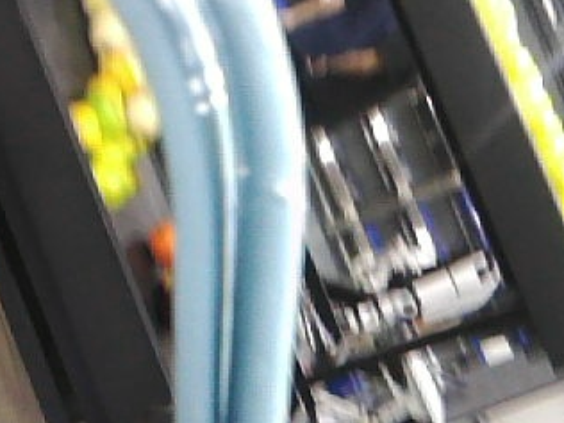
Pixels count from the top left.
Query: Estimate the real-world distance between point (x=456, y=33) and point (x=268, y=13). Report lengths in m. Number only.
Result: 1.288
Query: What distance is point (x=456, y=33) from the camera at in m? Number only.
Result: 1.316
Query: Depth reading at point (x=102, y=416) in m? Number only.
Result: 1.214
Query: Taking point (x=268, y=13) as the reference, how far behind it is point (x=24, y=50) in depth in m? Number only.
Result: 1.199
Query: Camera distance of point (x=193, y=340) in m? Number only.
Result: 0.076
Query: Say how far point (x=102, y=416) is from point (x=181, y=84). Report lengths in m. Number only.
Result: 1.204
